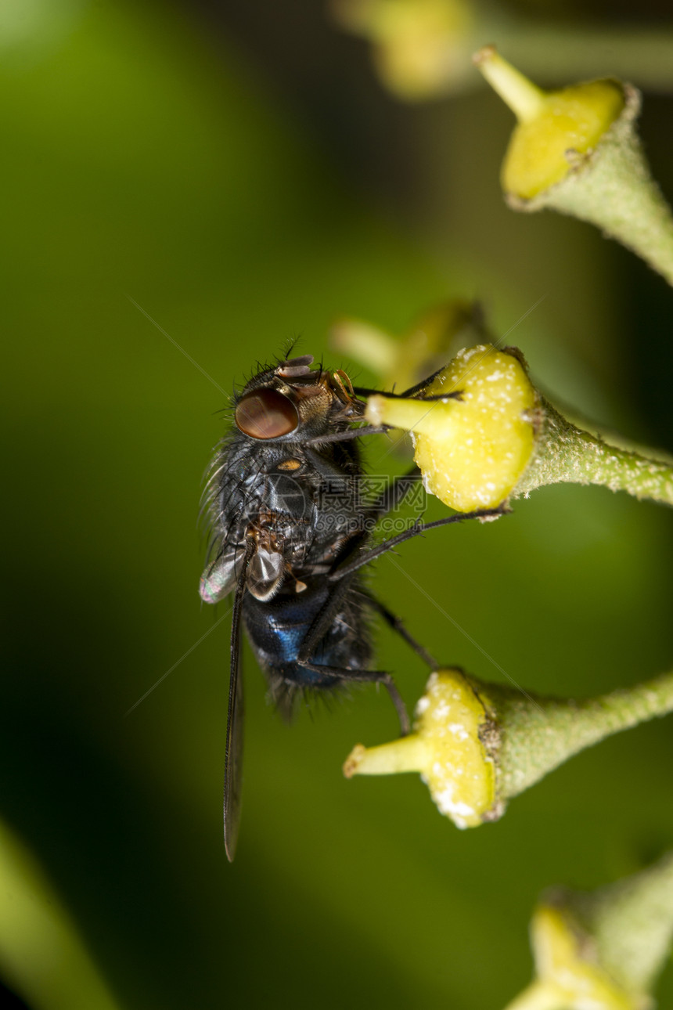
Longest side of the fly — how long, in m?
0.015 m
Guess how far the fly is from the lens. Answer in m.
0.043 m
